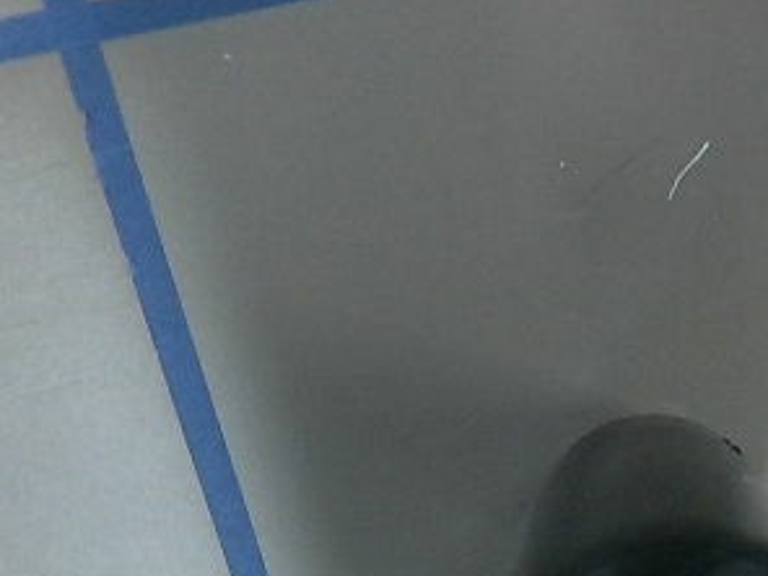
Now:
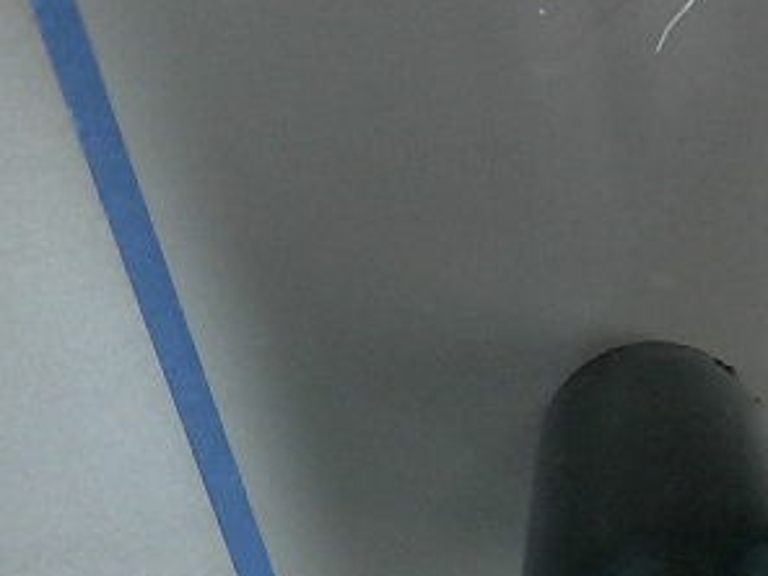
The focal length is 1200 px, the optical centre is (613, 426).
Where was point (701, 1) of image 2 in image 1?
[710, 153]
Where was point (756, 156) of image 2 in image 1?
[762, 293]
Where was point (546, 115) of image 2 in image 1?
[566, 257]
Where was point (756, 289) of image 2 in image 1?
[765, 415]
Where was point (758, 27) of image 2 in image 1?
[763, 175]
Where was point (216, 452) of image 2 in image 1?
[253, 573]
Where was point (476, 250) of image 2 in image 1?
[500, 382]
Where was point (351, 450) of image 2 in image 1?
[380, 570]
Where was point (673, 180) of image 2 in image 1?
[685, 315]
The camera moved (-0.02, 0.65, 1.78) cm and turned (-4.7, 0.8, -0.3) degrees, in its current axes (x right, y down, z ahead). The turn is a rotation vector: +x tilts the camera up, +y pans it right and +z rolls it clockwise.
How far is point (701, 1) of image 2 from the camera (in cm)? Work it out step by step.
Match in image 1: (710, 153)
Lens distortion: small
Corrected for the turn = (710, 153) rotated by (4.7, -0.8, 0.3) degrees = (697, 48)
Shift in y = 48 - 1 = 47 px
Pixels from centre = 48 - 426 = -378 px
Depth = (focal length · move down - pixels from centre · move ahead) / shift = (1200 · 0.65 - (-378) · 1.78) / 47 = (780 - (-672.84)) / 47 = 1452.84 / 47 = 30.9 cm
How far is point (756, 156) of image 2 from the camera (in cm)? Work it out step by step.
Match in image 1: (762, 293)
Lens distortion: small
Corrected for the turn = (762, 293) rotated by (4.7, -0.8, 0.3) degrees = (748, 193)
Shift in y = 193 - 156 = 37 px
Pixels from centre = 193 - 426 = -233 px
Depth = (focal length · move down - pixels from centre · move ahead) / shift = (1200 · 0.65 - (-233) · 1.78) / 37 = (780 - (-414.74)) / 37 = 1194.74 / 37 = 32.3 cm
